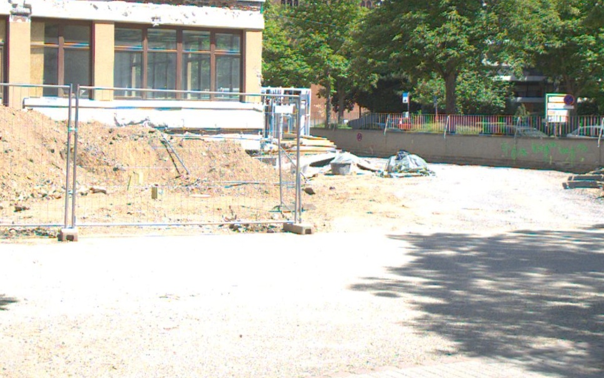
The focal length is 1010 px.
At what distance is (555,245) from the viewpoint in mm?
14135

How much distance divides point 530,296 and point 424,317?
1722 mm

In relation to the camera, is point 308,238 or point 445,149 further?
point 445,149

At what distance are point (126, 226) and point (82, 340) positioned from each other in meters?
7.58

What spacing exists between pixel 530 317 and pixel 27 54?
86.7 feet

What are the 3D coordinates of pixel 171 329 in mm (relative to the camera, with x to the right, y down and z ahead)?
(-1018, 1040, 7866)

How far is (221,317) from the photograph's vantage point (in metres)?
8.38

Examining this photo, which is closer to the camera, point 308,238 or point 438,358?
point 438,358

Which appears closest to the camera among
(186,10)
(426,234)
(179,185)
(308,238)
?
(308,238)

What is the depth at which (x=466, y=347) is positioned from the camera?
292 inches

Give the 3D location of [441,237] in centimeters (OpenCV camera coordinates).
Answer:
(205, 67, 1493)

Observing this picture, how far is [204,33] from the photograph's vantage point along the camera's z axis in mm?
36660

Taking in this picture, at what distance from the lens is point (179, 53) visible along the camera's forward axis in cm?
3539

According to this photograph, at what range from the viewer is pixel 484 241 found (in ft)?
47.5

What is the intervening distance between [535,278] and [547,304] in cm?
161

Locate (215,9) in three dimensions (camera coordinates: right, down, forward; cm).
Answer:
(-310, -615, 3595)

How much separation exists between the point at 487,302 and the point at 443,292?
0.58 m

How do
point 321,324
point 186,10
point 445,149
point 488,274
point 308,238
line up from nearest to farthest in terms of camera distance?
point 321,324 → point 488,274 → point 308,238 → point 186,10 → point 445,149

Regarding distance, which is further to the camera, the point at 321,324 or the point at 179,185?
the point at 179,185

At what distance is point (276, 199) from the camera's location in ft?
68.3

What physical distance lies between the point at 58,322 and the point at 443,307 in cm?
342

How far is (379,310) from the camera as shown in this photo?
889 cm

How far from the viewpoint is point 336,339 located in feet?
25.0
